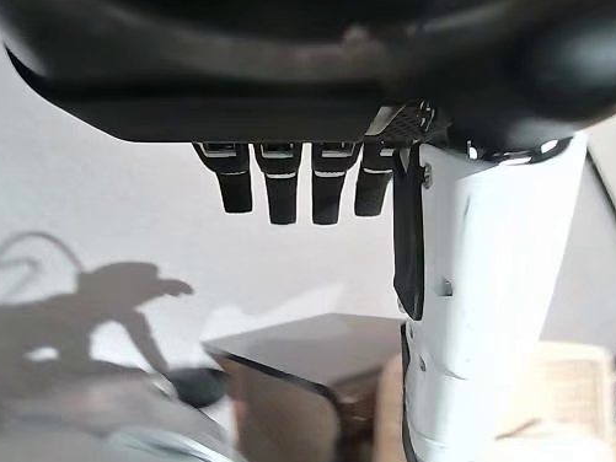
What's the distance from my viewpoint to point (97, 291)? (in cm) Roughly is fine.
56 centimetres.
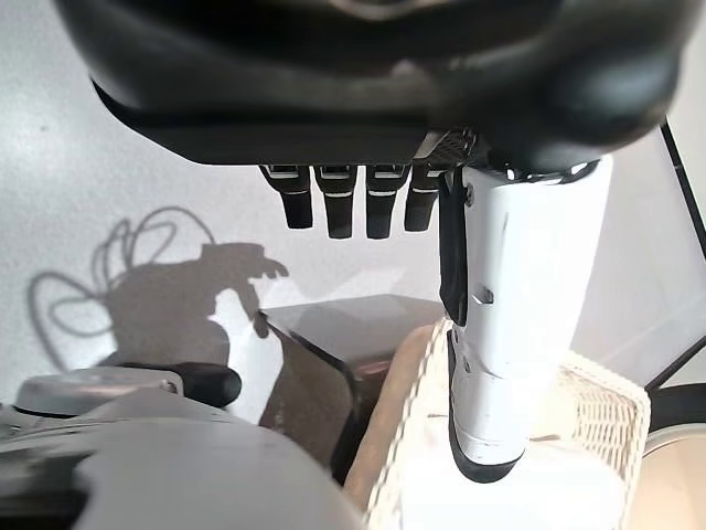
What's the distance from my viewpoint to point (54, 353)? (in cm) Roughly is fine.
48 centimetres.
